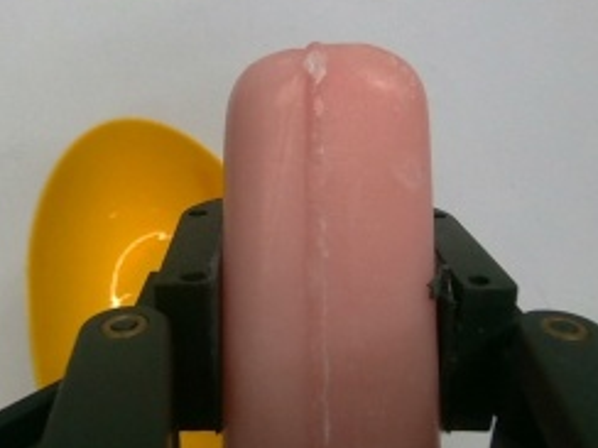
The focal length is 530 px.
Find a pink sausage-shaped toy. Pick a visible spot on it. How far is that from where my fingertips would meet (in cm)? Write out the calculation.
Where the fingertips would meet: at (303, 234), depth ≈ 10.8 cm
Pink sausage-shaped toy: at (327, 246), depth ≈ 7.8 cm
Forward = object depth − fingertip depth = 7.8 − 10.8 = -3.0 cm
Right of the fingertips ≈ 0.2 cm
Down from the fingertips ≈ 0.3 cm
Straight-line distance = √(forward² + right² + down²) = √((-3.0)² + 0.2² + 0.3²) = 3.0 cm
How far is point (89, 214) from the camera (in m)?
0.165
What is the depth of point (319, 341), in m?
0.077
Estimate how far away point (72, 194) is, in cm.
16.1
